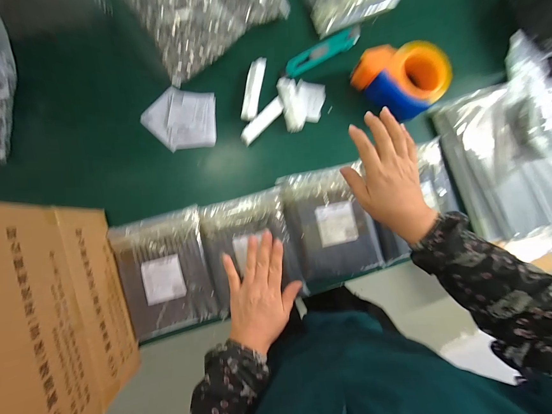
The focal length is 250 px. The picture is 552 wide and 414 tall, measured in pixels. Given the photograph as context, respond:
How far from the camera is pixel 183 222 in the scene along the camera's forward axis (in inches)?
15.84

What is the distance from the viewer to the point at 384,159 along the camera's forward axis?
0.30 metres

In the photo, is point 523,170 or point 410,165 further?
point 523,170

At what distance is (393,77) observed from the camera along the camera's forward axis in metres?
0.40

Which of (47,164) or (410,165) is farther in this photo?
(47,164)

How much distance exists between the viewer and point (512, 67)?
0.40 m

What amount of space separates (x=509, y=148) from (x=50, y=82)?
803 millimetres

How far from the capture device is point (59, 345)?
0.844 ft

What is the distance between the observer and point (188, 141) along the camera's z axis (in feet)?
1.43

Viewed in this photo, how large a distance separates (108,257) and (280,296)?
280 millimetres

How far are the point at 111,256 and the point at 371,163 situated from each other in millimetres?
417

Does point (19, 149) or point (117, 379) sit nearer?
point (117, 379)

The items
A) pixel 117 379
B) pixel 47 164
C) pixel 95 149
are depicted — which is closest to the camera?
pixel 117 379

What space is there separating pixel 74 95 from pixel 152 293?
0.39 meters

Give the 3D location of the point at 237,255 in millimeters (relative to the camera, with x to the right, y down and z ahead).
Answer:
(-62, 79, 399)

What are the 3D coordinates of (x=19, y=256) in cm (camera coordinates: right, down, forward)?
(-24.5, 4.8, 23.5)

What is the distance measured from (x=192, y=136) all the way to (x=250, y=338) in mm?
337

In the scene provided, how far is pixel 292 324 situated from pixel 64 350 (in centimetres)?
31.6

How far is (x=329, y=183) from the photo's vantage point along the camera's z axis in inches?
16.39

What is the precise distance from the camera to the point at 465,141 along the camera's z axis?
43.9cm

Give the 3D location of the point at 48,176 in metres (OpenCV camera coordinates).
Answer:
(-0.431, -0.058, 0.467)

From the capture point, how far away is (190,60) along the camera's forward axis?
0.41 m

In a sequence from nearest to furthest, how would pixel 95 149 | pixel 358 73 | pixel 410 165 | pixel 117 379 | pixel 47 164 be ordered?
pixel 410 165, pixel 117 379, pixel 358 73, pixel 47 164, pixel 95 149
